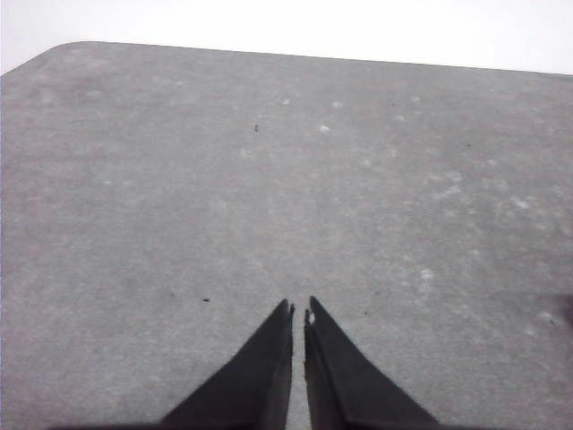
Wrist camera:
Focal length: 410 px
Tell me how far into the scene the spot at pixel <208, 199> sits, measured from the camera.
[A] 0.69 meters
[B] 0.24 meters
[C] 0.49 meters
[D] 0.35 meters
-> [D] 0.35 meters
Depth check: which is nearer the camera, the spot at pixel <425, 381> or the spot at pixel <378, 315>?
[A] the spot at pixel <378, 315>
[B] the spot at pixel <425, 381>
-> [B] the spot at pixel <425, 381>
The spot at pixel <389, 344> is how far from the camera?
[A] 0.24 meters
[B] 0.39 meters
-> [A] 0.24 meters
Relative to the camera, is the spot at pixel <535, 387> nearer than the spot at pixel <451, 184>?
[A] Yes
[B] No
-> [A] Yes
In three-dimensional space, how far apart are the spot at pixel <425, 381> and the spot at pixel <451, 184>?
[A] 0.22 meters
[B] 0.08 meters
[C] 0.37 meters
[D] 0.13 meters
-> [A] 0.22 meters
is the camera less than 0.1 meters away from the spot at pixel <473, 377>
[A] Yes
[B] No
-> [B] No
